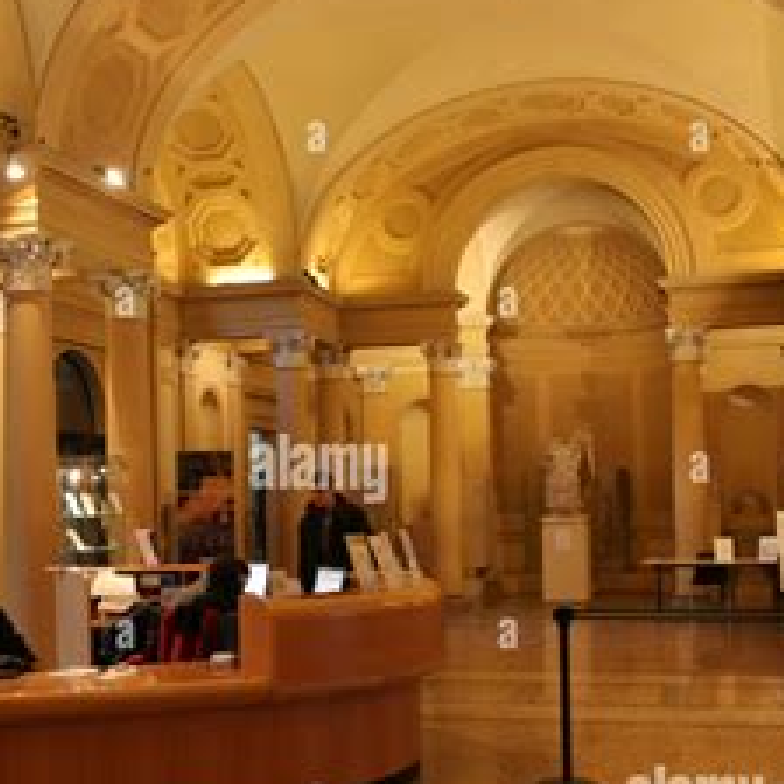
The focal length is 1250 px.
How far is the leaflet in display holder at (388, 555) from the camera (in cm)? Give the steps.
Endpoints: (381, 531), (396, 586)
True span ≈ 35.9 cm
Span in pixels = √((396 − 381)² + (586 − 531)²) = 57 px
Depth = focal length × true span / span in pixels = 1250 × 35.9 / 57 = 787.3 cm
